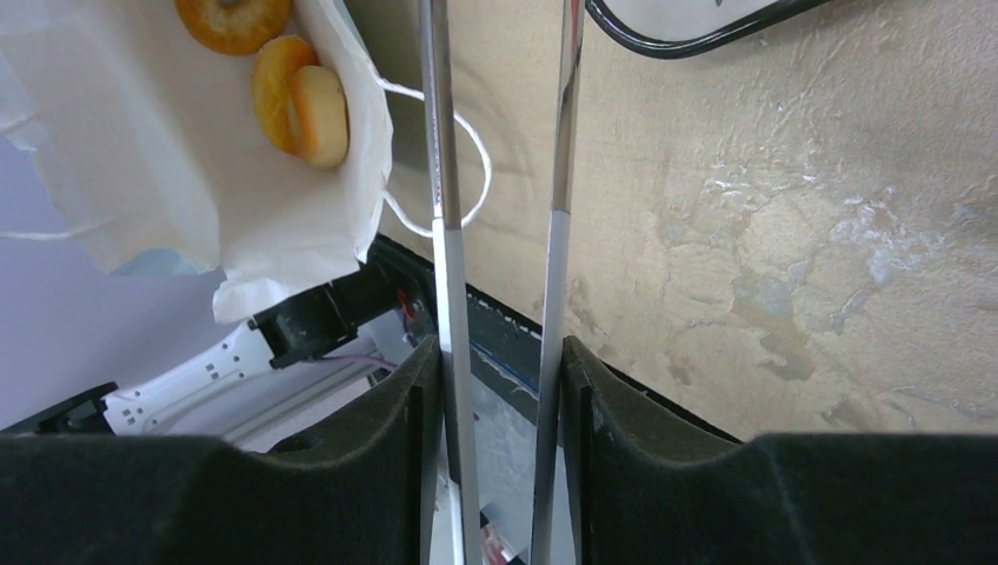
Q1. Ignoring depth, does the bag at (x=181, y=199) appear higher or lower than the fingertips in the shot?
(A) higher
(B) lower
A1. A

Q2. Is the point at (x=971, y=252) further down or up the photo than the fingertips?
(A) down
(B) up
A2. B

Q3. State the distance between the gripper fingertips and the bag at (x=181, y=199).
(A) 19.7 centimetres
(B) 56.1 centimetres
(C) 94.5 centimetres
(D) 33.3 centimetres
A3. D

